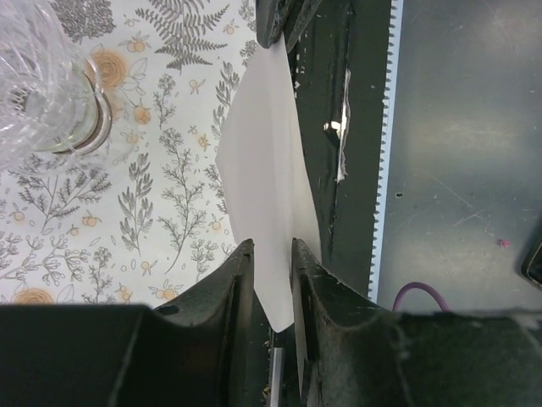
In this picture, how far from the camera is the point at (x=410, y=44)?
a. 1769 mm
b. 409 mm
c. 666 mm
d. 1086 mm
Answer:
b. 409 mm
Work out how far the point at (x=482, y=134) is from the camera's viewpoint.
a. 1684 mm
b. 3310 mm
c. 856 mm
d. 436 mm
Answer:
d. 436 mm
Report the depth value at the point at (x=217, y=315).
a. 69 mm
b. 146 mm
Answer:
a. 69 mm
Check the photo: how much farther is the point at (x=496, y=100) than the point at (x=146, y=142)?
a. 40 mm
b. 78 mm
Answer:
b. 78 mm
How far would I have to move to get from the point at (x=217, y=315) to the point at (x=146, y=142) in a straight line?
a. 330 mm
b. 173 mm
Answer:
a. 330 mm
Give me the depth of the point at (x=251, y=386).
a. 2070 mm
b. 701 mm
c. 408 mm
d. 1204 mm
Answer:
c. 408 mm
